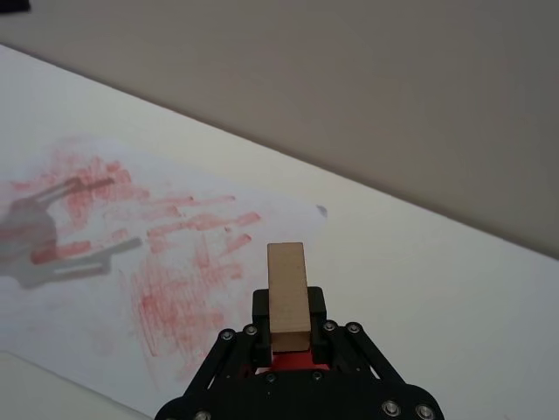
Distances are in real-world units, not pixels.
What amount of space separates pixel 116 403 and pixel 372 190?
26.1 cm

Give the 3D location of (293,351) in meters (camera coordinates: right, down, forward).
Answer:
(0.006, 0.065, 0.158)

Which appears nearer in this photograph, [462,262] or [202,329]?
[202,329]

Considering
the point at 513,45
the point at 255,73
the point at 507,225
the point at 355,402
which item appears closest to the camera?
the point at 355,402

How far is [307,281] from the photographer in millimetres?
265

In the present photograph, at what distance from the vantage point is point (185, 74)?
0.384 meters

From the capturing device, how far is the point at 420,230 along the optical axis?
29.8 centimetres

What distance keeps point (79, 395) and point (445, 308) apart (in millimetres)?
251

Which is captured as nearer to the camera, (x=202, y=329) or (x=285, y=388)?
(x=285, y=388)

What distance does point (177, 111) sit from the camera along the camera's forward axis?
0.426 metres

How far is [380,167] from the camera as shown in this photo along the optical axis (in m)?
0.336

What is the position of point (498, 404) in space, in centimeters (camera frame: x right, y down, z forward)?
(13.9, 12.3, 21.6)

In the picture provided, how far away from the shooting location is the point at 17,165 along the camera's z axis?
32.4 cm

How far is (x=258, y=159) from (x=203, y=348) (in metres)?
0.188

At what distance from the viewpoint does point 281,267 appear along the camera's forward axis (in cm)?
16.8

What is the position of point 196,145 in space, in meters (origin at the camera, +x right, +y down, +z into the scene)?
(-0.085, -0.066, 0.353)

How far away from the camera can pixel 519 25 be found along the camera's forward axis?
219mm

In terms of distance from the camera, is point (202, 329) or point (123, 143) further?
point (123, 143)

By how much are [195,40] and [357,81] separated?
6.85 inches

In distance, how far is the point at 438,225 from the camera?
30.2 centimetres

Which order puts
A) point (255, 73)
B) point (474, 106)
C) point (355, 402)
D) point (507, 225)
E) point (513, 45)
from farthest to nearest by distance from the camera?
point (255, 73) > point (507, 225) > point (474, 106) > point (513, 45) > point (355, 402)

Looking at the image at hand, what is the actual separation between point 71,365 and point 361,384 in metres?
0.196

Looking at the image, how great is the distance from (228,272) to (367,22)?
0.726 feet
